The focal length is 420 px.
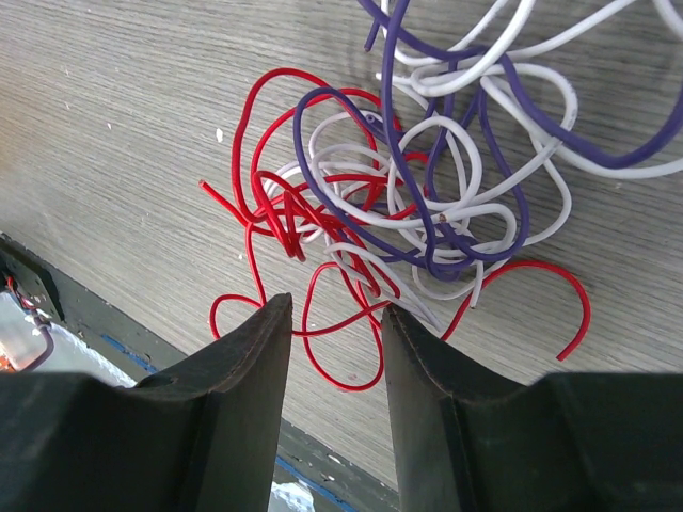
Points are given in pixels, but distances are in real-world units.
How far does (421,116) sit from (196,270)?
165mm

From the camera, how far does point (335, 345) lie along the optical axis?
20.3 cm

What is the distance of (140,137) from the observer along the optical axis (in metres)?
0.201

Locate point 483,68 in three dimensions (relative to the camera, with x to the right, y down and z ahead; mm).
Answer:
(28, -37, 83)

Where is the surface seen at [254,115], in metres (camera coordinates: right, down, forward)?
(-0.033, -0.052, 0.155)

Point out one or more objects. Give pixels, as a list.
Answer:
- cables (427, 213)

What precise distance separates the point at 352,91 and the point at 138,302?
0.255 m

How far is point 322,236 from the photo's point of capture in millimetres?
168

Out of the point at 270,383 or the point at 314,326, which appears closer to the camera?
the point at 270,383

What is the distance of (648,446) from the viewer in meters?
0.031

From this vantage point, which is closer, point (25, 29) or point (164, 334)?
point (25, 29)

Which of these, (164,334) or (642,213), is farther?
(164,334)

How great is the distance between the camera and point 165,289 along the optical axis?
27.2cm

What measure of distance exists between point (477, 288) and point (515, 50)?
0.218ft

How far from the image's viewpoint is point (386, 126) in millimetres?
96

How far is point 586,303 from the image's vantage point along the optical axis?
4.75 inches

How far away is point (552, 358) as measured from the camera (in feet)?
0.461
